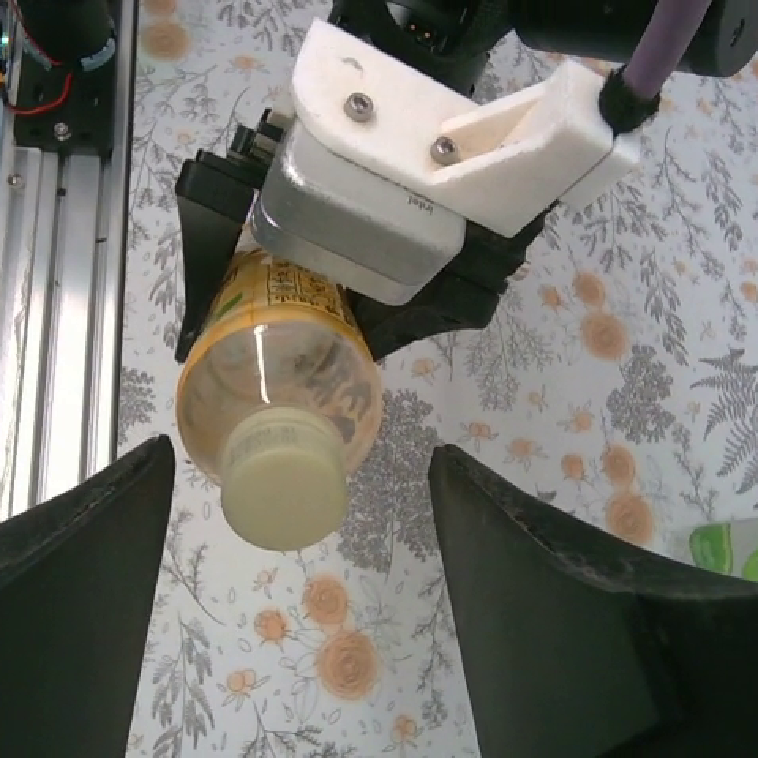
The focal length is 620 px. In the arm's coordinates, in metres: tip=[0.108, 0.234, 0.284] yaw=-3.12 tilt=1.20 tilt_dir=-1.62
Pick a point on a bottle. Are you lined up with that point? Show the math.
Bottle: pixel (278, 395)
Where the gripper would land if it went straight down: (300, 456)
Error right in the picture ≈ -0.005 m
Error up in the picture ≈ 0.016 m
Picture right, in the arm's axes = (cos(yaw), sin(yaw)) = (cos(-3.12), sin(-3.12)) = (-1.000, -0.022)
Picture up, in the arm's axes = (-sin(yaw), cos(yaw)) = (0.022, -1.000)
Move = error right * picture right + error up * picture up = -0.005 * (-1.000, -0.022) + 0.016 * (0.022, -1.000) = (0.005, -0.016) m
Target = tip + move = (0.108, 0.234) + (0.005, -0.016) = (0.113, 0.218) m
Length of the move = sqrt(0.005^2 + (-0.016)^2) = 0.017 m
Lined up (within 0.02 m)? 0.017 < 0.02, so yes
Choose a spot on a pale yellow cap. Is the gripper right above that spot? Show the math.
Pale yellow cap: pixel (281, 457)
Where the gripper would land if it went straight down: (300, 456)
Error right in the picture ≈ -0.006 m
Error up in the picture ≈ -0.003 m
Picture right, in the arm's axes = (cos(yaw), sin(yaw)) = (cos(-3.12), sin(-3.12)) = (-1.000, -0.022)
Picture up, in the arm's axes = (-sin(yaw), cos(yaw)) = (0.022, -1.000)
Move = error right * picture right + error up * picture up = -0.006 * (-1.000, -0.022) + (-0.003) * (0.022, -1.000) = (0.006, 0.003) m
Target = tip + move = (0.108, 0.234) + (0.006, 0.003) = (0.114, 0.237) m
Length of the move = sqrt(0.006^2 + 0.003^2) = 0.007 m
Lined up (within 0.02 m)? 0.007 < 0.02, so yes
